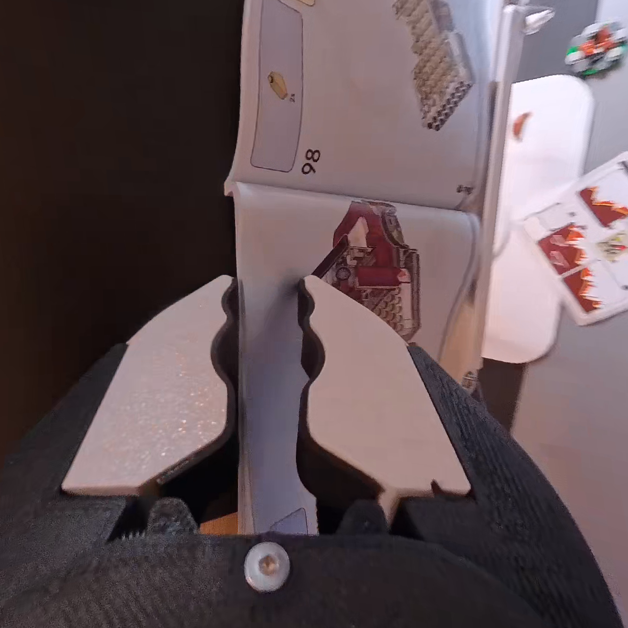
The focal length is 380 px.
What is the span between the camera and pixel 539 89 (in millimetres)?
317

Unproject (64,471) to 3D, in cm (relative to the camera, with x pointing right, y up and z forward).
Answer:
(-4.3, -2.7, 6.1)

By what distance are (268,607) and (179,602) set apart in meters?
0.01

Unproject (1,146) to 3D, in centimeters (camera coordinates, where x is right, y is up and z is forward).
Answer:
(-8.5, 4.5, 9.2)

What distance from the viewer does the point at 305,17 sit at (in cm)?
13.1

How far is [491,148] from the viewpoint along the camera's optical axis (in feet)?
0.64

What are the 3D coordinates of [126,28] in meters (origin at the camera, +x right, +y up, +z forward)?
(-0.056, 0.085, 0.105)

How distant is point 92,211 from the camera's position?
10.8 cm

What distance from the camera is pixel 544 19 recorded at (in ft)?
0.90

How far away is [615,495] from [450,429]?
336 mm

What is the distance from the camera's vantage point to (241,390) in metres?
0.13

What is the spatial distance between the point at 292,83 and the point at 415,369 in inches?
4.18

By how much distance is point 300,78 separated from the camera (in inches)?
5.21

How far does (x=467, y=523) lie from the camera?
63 millimetres

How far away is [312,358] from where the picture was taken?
0.329 ft
